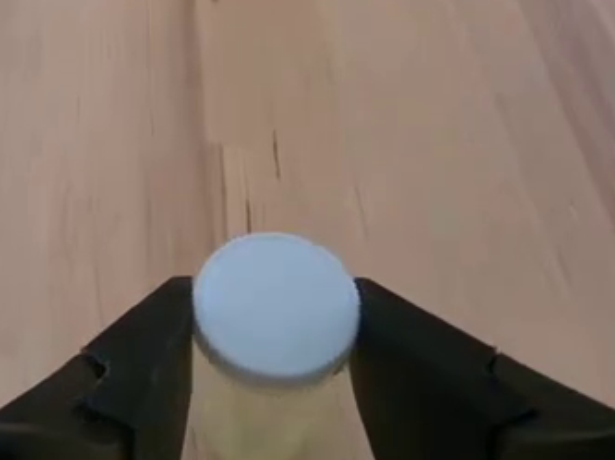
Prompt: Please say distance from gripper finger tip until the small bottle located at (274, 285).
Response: 1 centimeter

